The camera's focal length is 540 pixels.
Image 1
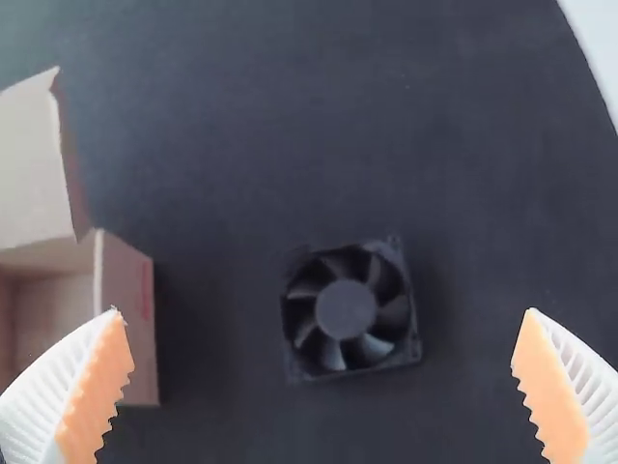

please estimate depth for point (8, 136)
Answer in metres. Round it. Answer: 0.33
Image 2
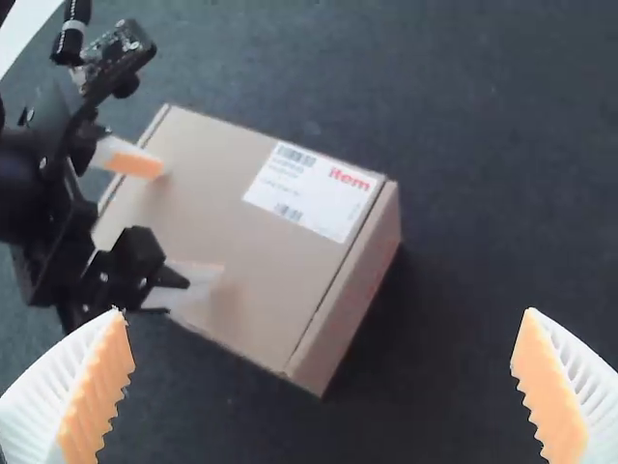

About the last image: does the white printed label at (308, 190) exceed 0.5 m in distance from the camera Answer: no
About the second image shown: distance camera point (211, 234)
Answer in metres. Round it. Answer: 0.31
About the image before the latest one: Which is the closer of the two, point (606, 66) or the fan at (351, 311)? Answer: fan at (351, 311)
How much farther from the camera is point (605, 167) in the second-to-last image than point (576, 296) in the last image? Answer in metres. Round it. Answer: 0.05
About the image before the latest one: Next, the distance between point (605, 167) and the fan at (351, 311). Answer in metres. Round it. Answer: 0.25
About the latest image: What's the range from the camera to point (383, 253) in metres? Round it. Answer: 0.34
